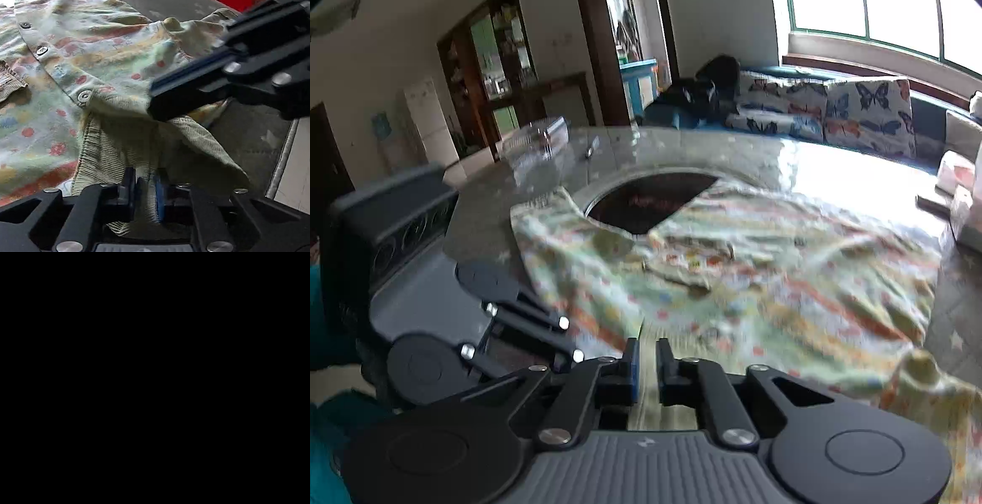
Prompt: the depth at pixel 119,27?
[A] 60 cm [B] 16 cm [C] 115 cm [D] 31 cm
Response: D

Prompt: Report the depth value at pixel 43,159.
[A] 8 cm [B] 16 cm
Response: B

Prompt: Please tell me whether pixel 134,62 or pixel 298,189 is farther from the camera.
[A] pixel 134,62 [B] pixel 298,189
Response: B

